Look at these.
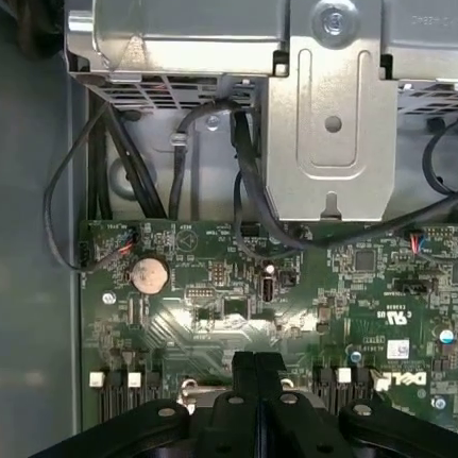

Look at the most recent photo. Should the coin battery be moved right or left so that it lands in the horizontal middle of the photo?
right
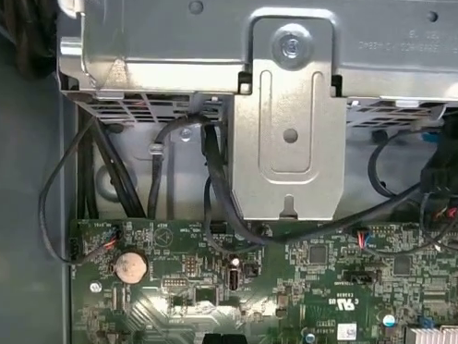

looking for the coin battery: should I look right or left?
left
